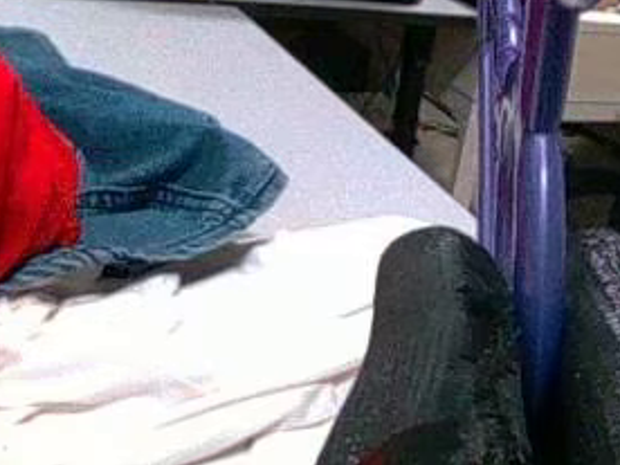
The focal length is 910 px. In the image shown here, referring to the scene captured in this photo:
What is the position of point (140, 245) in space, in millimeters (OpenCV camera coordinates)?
(-62, 5, 355)

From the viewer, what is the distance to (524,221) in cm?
8.1

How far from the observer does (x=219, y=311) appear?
34.4cm

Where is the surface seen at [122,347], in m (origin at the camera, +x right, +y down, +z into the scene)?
(-0.061, 0.038, 0.316)

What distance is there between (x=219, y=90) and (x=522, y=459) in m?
0.638

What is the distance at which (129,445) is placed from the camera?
29.3 cm

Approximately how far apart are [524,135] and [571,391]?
0.025m

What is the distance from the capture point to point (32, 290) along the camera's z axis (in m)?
0.325

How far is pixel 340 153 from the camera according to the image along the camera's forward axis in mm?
599

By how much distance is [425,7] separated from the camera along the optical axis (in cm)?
100.4

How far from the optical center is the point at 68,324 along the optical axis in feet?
1.050

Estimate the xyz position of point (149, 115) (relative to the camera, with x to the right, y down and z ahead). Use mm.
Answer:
(-73, -55, 437)

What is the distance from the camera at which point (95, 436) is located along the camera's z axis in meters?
0.293

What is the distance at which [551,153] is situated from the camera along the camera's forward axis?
81mm

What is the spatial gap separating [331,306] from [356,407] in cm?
28.9

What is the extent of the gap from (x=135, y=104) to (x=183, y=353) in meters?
0.176
